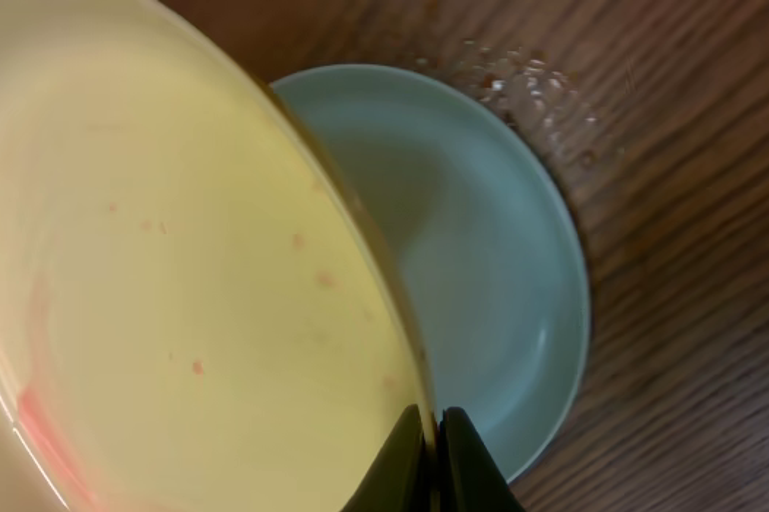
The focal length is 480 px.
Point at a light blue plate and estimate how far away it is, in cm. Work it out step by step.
Pixel: (480, 250)
Edge pixels: (378, 65), (560, 426)
Span in pixels = √((560 − 378)² + (426 − 65)²) = 404 px
True span ≈ 16.0 cm
Depth = focal length × true span ÷ span in pixels = 480 × 16.0 ÷ 404 = 19.0 cm
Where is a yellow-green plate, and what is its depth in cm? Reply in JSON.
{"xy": [161, 293], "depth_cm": 12.8}
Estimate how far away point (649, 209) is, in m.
0.172
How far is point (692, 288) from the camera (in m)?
0.172
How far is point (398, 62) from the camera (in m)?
0.192
